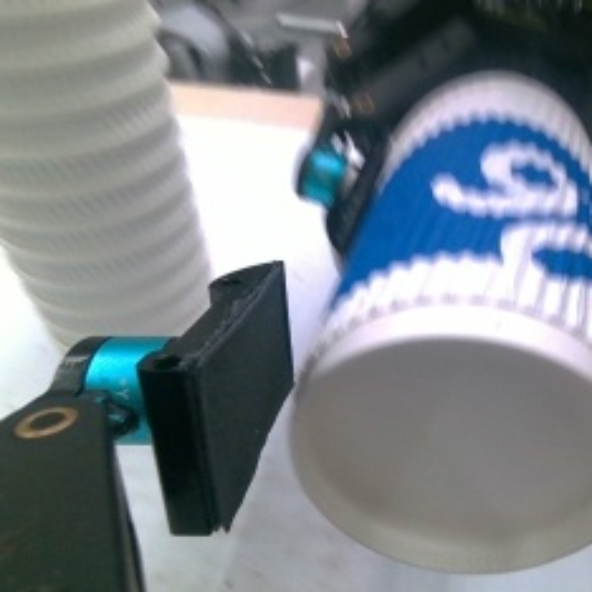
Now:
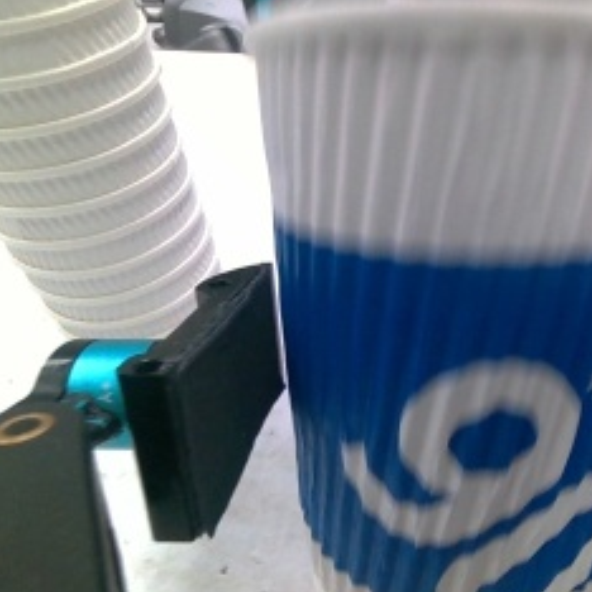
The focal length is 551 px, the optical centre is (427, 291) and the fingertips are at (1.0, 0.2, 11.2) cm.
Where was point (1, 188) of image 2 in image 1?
[12, 204]
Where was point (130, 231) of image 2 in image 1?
[129, 250]
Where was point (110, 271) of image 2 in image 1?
[109, 287]
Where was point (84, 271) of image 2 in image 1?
[81, 285]
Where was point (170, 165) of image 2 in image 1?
[175, 197]
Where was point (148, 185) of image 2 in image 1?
[150, 210]
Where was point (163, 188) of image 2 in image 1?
[165, 215]
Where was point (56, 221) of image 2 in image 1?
[59, 234]
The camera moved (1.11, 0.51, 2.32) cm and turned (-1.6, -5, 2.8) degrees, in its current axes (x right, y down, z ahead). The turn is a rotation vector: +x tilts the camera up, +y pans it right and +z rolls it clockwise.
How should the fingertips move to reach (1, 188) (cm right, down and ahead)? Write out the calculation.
In image 1: (12, 204)
Lens distortion: small
Without the rotation = (12, 204) rotated by (1.6, 5, -2.8) degrees = (78, 212)
Shift in x = 78 − 1 = 77 px
Pixels from centre = 78 − 427 = -349 px
Depth = (focal length × move right − pixels from centre × move ahead) / shift = (551 × 1.11 − (-349) × 2.32) / 77 = (611.61 − (-809.68)) / 77 = 1421.29 / 77 = 18.5 cm
Right of the camera ≈ -14.5 cm
Down from the camera ≈ -3.5 cm
From the fingertips = (right, down, depth) − fingertips = (-14.5, -3.5, 18.5) − (1.0, 0.2, 11.2) = (-15.5, -3.7, 7.3) cm
Between the fingers? no
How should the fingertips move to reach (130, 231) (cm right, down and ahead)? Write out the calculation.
In image 1: (129, 250)
Lens distortion: small
Without the rotation = (129, 250) rotated by (1.6, 5, -2.8) degrees = (186, 249)
Shift in x = 186 − 130 = 56 px
Pixels from centre = 186 − 427 = -241 px
Depth = (focal length × move right − pixels from centre × move ahead) / shift = (551 × 1.11 − (-241) × 2.32) / 56 = (611.61 − (-559.12)) / 56 = 1170.73 / 56 = 20.9 cm
Right of the camera = (x − centre x) × depth / focal length = (130 − 427) × 20.9 / 551 = -11.3 cm
Down from the camera = (y − centre y) × depth / focal length = (231 − 291) × 20.9 / 551 = -2.3 cm
From the fingertips = (right, down, depth) − fingertips = (-11.3, -2.3, 20.9) − (1.0, 0.2, 11.2) = (-12.3, -2.5, 9.7) cm
Between the fingers? no
